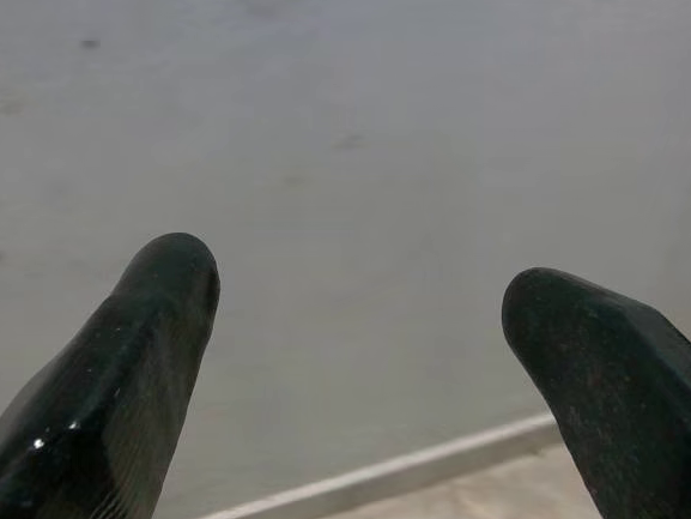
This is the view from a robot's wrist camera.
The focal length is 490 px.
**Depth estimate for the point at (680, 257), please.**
77.6 cm.

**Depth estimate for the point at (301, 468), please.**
80.0 cm.

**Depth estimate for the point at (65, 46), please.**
41.1 cm.

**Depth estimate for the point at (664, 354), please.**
6.7 cm.

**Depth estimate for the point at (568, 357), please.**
8.3 cm.

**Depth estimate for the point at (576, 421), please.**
8.2 cm.

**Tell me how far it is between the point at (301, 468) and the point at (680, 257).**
69.4 cm.

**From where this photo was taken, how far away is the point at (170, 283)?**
7.7 cm.

